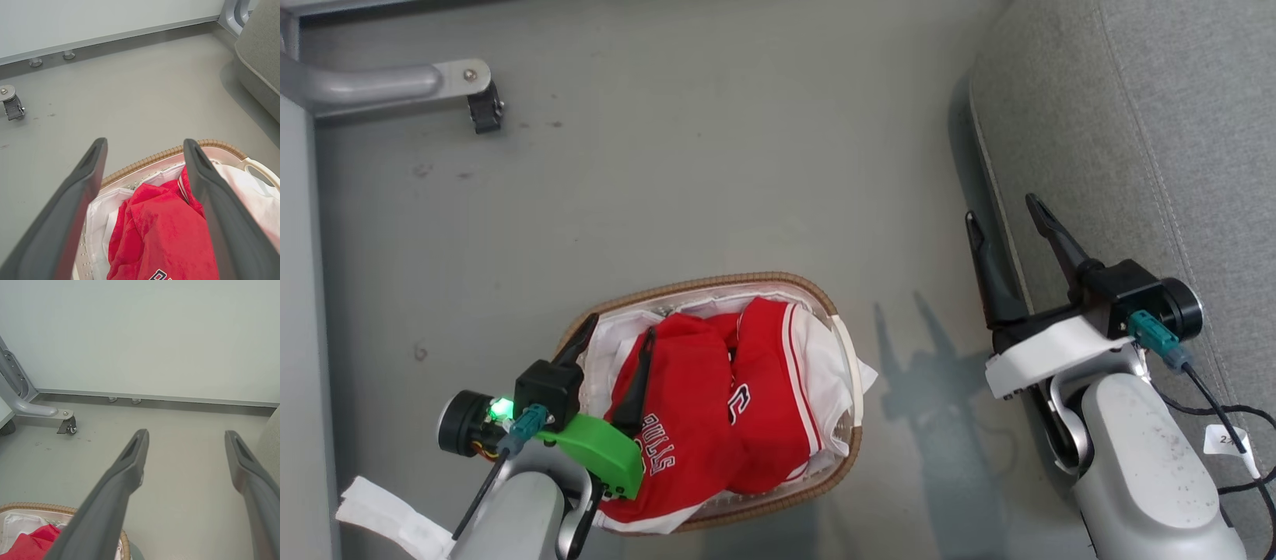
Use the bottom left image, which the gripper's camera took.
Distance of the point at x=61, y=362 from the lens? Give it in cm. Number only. 70.1
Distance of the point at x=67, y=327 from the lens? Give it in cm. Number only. 60.0
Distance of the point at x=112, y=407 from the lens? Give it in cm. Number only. 79.9
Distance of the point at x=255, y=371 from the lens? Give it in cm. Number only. 50.8
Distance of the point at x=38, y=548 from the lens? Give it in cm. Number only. 33.4
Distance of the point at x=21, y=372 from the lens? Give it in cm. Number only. 77.3
